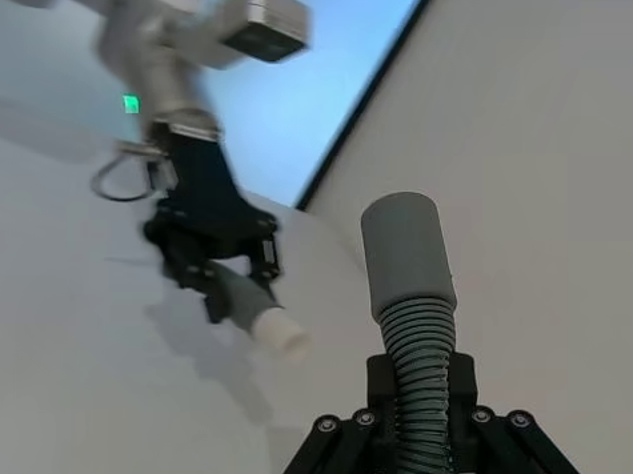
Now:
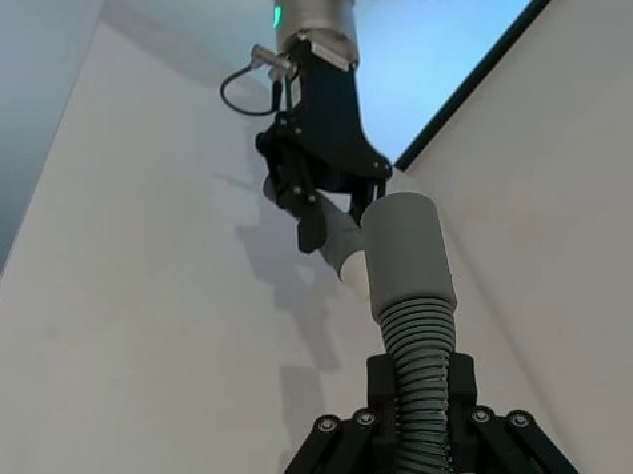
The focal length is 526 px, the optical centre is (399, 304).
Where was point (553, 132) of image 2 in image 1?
[432, 160]
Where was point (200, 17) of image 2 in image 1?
[62, 95]
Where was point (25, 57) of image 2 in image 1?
out of view
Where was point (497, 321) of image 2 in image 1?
hidden
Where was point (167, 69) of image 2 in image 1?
[28, 154]
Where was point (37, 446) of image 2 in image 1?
out of view
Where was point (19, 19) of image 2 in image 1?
out of view
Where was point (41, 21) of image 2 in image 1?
out of view
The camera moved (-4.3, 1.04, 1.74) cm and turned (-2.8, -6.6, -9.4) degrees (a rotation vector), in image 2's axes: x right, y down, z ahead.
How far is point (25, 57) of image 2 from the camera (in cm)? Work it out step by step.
Same point in image 1: out of view, so can't triangulate
Depth by eye: about 66.1 cm
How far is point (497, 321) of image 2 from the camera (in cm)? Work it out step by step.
Same point in image 1: hidden, so can't triangulate
Depth by eye: about 69.7 cm
